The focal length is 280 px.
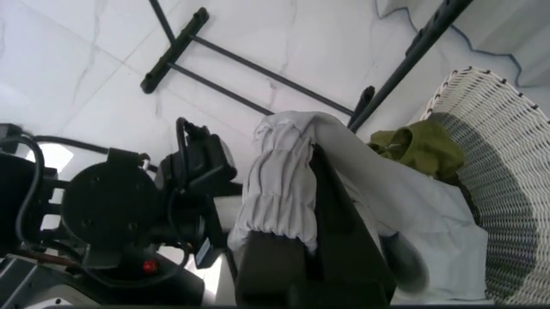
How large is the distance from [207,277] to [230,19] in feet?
3.132

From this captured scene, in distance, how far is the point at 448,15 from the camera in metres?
0.434

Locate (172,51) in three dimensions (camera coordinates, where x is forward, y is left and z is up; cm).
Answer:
(101.1, 36.7, 37.3)

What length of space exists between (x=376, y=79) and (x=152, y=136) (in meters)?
0.847

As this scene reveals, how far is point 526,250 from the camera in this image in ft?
1.817

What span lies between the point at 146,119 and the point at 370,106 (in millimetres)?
750

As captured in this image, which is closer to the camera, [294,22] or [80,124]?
[80,124]

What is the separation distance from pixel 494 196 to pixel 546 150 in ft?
0.505

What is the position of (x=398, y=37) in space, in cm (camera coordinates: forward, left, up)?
(110.3, -50.4, 46.7)

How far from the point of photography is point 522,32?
0.944m

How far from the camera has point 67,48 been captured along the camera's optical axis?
1054 millimetres

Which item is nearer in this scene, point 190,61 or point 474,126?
point 474,126

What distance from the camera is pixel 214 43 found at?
107.4 centimetres

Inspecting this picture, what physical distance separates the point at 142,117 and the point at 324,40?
2.449 feet

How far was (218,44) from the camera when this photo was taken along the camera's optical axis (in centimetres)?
107.5

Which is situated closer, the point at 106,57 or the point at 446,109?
the point at 446,109

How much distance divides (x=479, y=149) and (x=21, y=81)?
147.3 centimetres

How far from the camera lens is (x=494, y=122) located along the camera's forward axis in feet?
2.004

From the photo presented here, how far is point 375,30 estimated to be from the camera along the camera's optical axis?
1110mm

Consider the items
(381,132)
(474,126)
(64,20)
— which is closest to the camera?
(381,132)

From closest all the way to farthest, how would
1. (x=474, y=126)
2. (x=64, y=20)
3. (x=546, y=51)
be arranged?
(x=474, y=126) → (x=546, y=51) → (x=64, y=20)

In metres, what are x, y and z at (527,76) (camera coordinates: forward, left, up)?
(1.010, -0.943, 0.284)

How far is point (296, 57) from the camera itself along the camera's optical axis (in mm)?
1066
